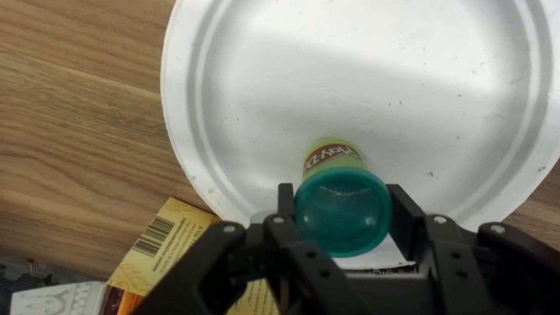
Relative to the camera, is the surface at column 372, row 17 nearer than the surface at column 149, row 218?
yep
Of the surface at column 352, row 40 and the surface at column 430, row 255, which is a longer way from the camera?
surface at column 352, row 40
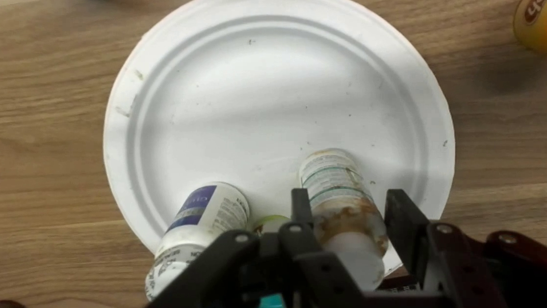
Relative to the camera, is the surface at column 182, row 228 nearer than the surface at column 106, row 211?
yep
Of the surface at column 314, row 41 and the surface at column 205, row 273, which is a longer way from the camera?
surface at column 314, row 41
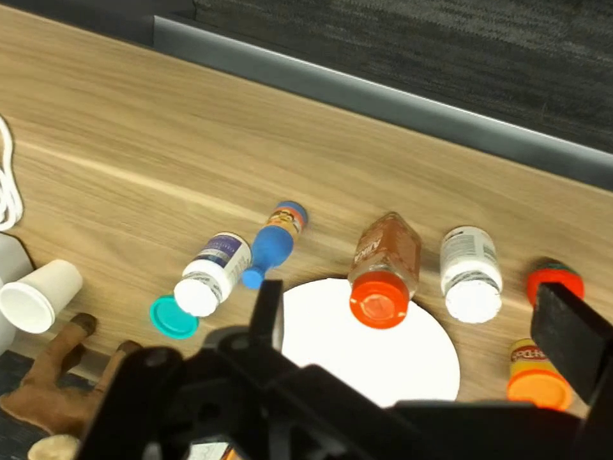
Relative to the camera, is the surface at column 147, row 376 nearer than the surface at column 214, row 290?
yep
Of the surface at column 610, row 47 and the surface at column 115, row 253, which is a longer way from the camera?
surface at column 610, row 47
